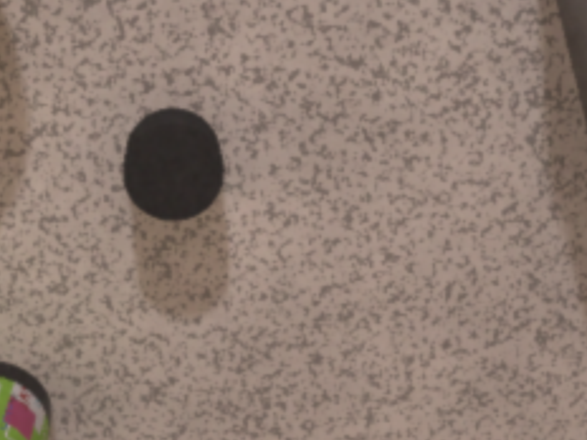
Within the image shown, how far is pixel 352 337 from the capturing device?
427 millimetres

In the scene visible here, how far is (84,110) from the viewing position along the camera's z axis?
0.37m

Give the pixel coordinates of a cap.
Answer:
(173, 165)

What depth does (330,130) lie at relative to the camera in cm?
39.1

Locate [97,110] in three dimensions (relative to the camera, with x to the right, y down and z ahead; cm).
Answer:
(-8.5, -4.8, 37.3)

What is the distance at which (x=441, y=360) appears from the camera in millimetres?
438

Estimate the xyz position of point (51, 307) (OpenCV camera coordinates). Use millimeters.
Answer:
(-113, 41, 401)

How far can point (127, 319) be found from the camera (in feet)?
1.34

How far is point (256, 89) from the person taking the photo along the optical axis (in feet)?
1.25

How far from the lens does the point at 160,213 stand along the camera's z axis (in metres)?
0.36

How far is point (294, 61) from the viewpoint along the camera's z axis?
379 millimetres
